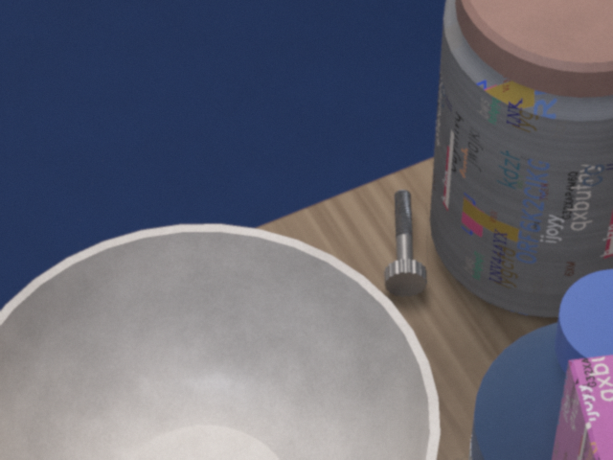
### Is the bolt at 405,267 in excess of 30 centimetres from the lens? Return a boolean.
true

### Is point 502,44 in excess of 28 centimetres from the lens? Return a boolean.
true

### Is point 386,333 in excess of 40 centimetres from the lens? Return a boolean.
true

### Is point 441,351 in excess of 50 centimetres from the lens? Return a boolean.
true

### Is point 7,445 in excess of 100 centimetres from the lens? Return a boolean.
false

